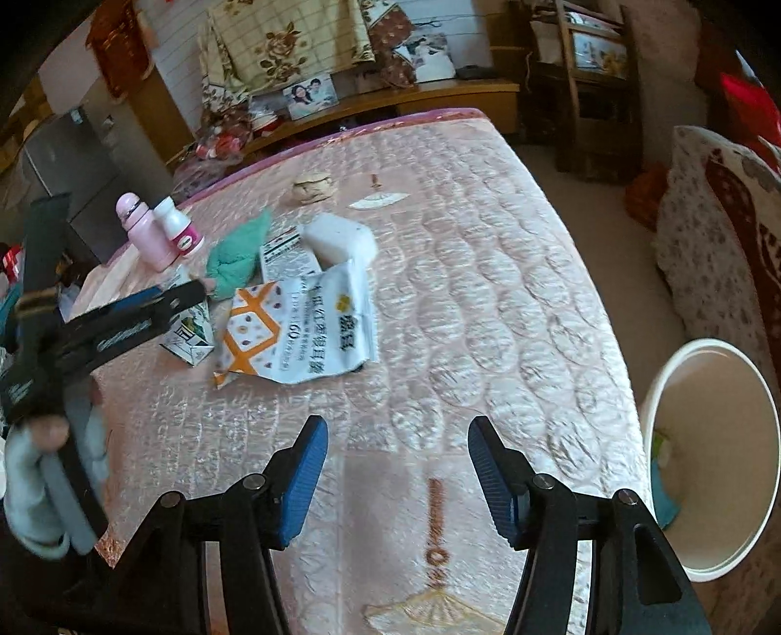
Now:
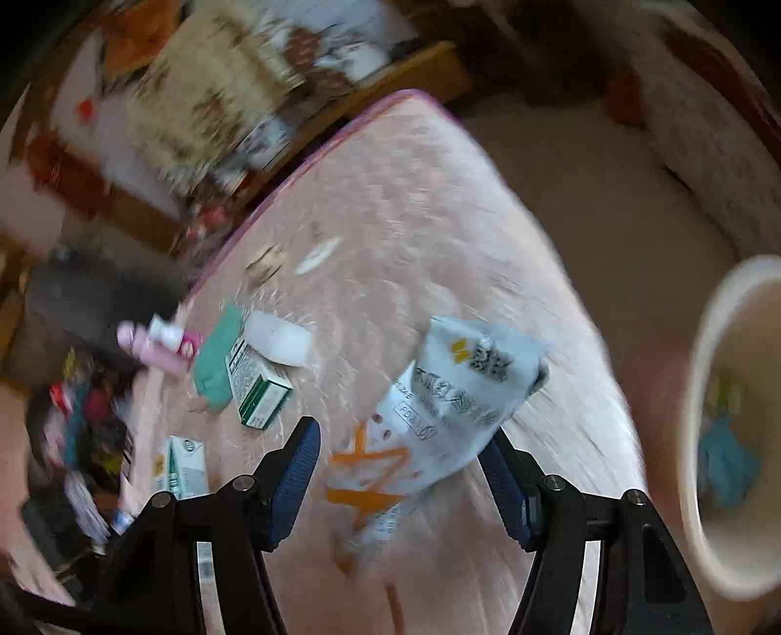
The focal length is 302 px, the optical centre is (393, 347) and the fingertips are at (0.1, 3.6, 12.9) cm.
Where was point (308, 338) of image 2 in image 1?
[372, 254]
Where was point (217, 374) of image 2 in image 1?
[242, 261]
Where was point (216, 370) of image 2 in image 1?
[242, 257]
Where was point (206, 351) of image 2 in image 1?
[235, 237]
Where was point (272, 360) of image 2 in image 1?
[329, 259]
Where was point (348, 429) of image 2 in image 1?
[406, 333]
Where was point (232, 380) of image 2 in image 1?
[266, 267]
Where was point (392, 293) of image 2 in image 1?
[464, 248]
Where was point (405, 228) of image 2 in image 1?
[478, 209]
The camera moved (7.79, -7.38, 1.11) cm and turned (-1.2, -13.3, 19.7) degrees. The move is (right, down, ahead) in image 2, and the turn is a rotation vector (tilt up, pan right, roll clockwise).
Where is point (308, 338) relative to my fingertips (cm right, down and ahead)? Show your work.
Match in image 1: (372, 254)
Lens distortion: small
Without the rotation = (372, 254) rotated by (1.2, 13.3, -19.7) degrees = (410, 248)
Disparity in x = 410 - 308 = 102 px
Pixels from centre = 410 - 393 = 17 px
Depth = (focal length * move right - pixels from centre * move ahead) / disparity = (302 * 7.79 - 17 * 1.11) / 102 = (2352.58 - 18.87) / 102 = 2333.71 / 102 = 22.9 cm
Right of the camera ≈ -6.6 cm
Down from the camera ≈ -0.7 cm
Offset = (right, down, depth) - fingertips = (-6.6, -0.7, 22.9) - (0.1, 3.6, 12.9) = (-6.7, -4.3, 10.0) cm
Would the fingertips close on that exact spot? no
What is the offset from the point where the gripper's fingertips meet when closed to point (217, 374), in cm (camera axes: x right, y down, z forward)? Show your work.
Match in image 1: (242, 261)
Lens distortion: significant, but it mostly cancels in the depth
Without the rotation = (242, 261) rotated by (1.2, 13.3, -19.7) degrees = (301, 302)
Disparity in x = 301 - 217 = 84 px
Pixels from centre = 301 - 393 = -92 px
Depth = (focal length * move right - pixels from centre * move ahead) / disparity = (302 * 7.79 - (-92) * 1.11) / 84 = (2352.58 - (-102.12)) / 84 = 2454.7 / 84 = 29.2 cm
Right of the camera ≈ -19.3 cm
Down from the camera ≈ 3.0 cm
Offset = (right, down, depth) - fingertips = (-19.3, 3.0, 29.2) - (0.1, 3.6, 12.9) = (-19.4, -0.6, 16.3) cm
Would the fingertips close on that exact spot? no
